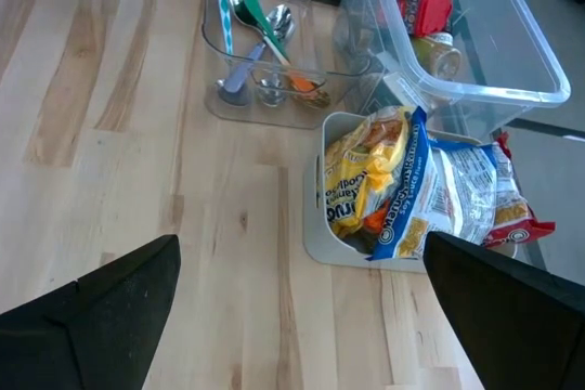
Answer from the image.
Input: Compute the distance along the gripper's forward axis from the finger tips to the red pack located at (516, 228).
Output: Approximately 19.0 cm.
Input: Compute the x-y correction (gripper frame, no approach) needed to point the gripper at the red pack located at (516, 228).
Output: Move the gripper 20.5 cm to the right and 8.5 cm down.
